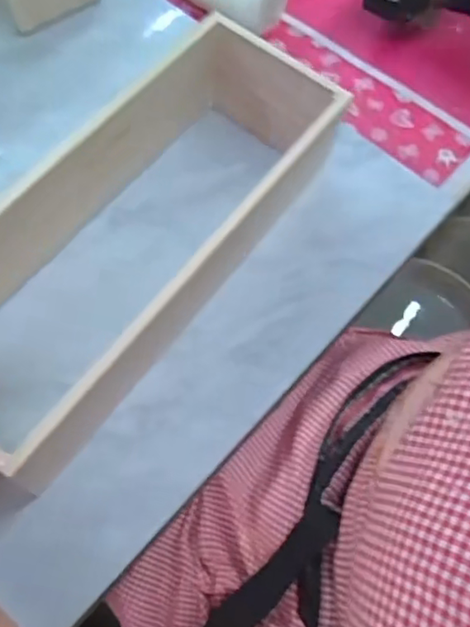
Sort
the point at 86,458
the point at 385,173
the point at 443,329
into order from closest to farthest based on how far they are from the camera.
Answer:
the point at 86,458 < the point at 385,173 < the point at 443,329

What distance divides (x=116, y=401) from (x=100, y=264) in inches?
4.22

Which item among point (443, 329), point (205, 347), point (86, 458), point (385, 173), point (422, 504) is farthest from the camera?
point (443, 329)

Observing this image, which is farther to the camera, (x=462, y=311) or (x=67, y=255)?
(x=462, y=311)

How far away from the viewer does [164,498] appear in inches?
15.21

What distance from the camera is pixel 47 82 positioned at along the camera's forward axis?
20.67 inches

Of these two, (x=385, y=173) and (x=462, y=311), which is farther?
(x=462, y=311)

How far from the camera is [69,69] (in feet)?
1.755

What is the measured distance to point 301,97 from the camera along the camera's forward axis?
446mm

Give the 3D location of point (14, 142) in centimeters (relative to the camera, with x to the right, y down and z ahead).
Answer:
(-18.8, -14.5, 49.1)

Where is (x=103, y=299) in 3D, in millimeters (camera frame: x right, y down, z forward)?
(-99, -10, 437)

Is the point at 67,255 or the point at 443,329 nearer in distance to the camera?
the point at 67,255

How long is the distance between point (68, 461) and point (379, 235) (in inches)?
11.71

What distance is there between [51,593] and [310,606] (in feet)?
0.499

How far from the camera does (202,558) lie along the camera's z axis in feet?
1.327

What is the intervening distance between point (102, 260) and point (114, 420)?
124 mm

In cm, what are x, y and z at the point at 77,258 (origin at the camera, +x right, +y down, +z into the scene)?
(-12.0, -4.2, 44.0)

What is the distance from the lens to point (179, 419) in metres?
0.408

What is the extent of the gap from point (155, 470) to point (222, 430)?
5.3 centimetres

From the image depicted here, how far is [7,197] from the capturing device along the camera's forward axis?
1.508ft

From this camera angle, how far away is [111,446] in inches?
15.54

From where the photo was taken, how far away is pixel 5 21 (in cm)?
53.5

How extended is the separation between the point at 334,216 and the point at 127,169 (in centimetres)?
17.3
